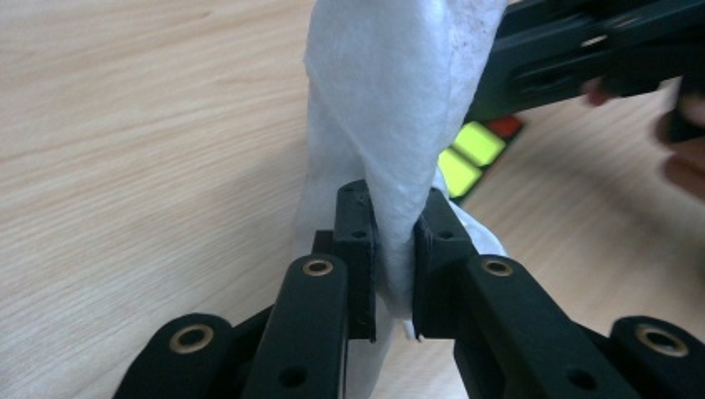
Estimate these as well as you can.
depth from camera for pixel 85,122 roughly 6.3 inches
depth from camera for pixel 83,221 roughly 5.4 inches
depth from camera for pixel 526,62 roughly 4.3 inches
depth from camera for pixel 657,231 roughly 7.7 inches
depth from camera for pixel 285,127 roughly 7.2 inches
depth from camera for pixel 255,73 roughly 7.8 inches
